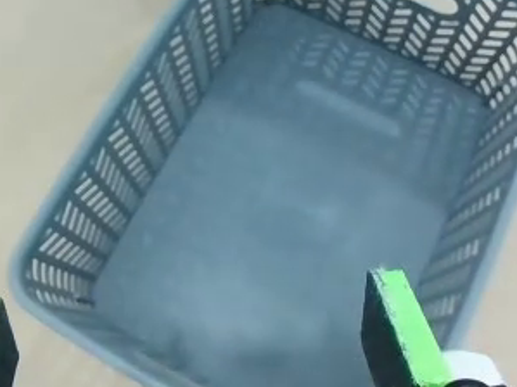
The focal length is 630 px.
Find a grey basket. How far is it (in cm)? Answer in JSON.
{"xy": [313, 130], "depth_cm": 46.0}
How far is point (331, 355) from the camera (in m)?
0.40
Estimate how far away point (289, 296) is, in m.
0.42
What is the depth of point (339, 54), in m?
0.48
